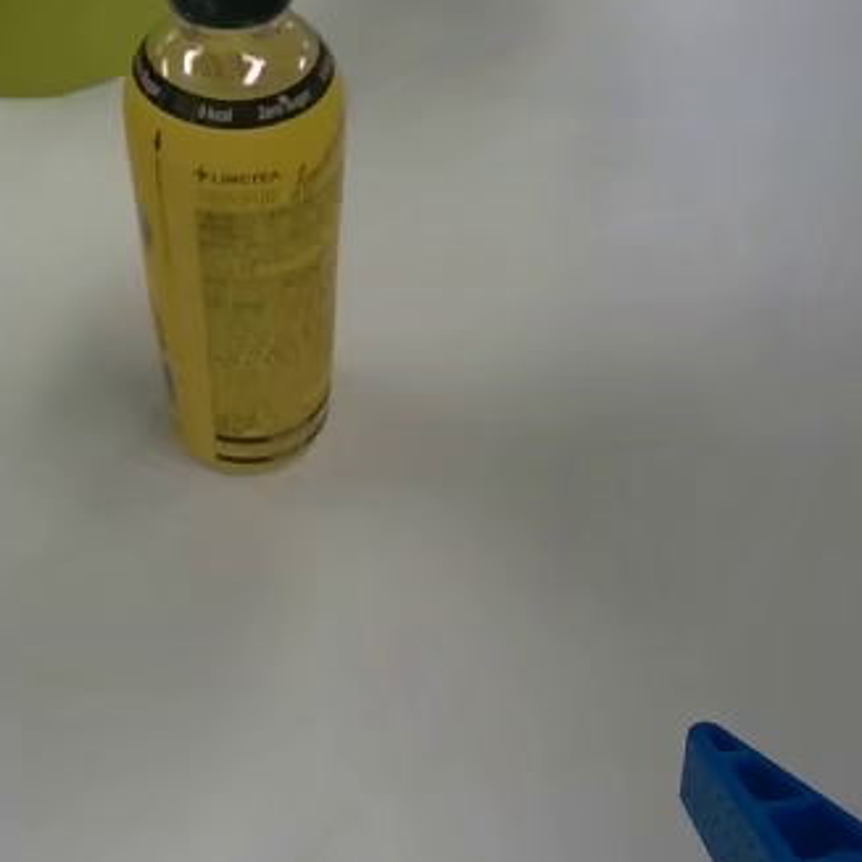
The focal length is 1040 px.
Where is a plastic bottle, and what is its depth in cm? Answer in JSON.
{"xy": [235, 130], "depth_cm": 26.7}
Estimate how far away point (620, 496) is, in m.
0.398
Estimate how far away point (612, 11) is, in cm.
57.6
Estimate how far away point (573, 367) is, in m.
0.433
